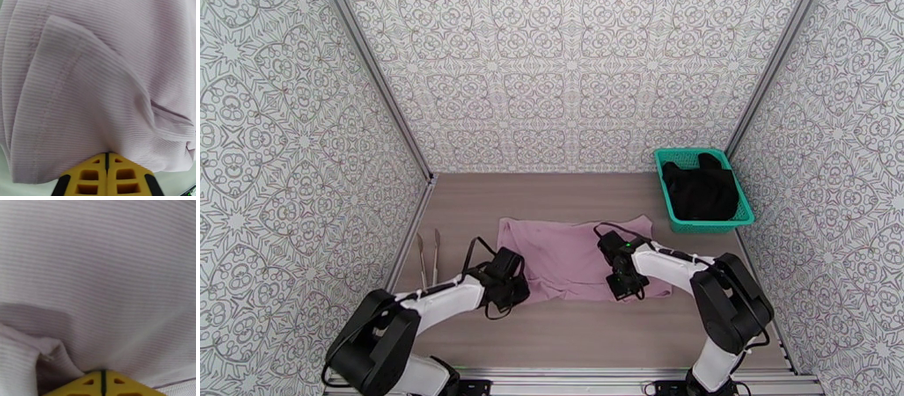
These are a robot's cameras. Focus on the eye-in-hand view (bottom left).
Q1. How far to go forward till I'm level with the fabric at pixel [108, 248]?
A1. ~0.007 m

